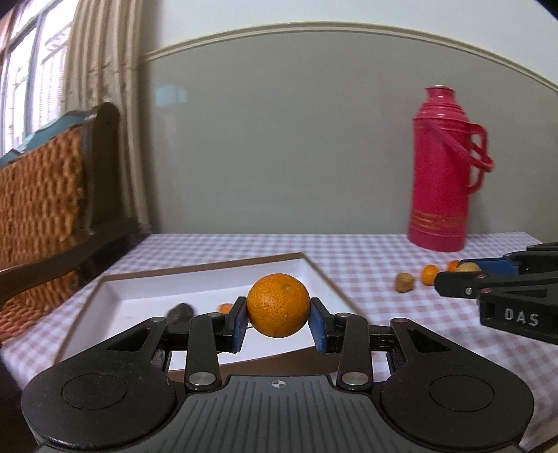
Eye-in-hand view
How far from the camera would you say point column 98, row 75 is (meters)? No need to be exact. Digits only.

0.51

Is the large orange located at column 278, row 305 at less than 0.08 m from the camera?

nope

Tell me by how much point column 207, row 122 is farther from the camera than point column 264, row 271. Use meters. No need to be exact. Digits only.

0.21

How far from the camera would you say point column 375, row 289 is (meters)? No need to be exact. Digits only.

0.38

For this image, is point column 312, row 68 less than 0.7 m away from the camera?

yep

distance the large orange located at column 278, row 305 and point column 207, row 122
Use meters. No need to be exact. Digits only.

0.62

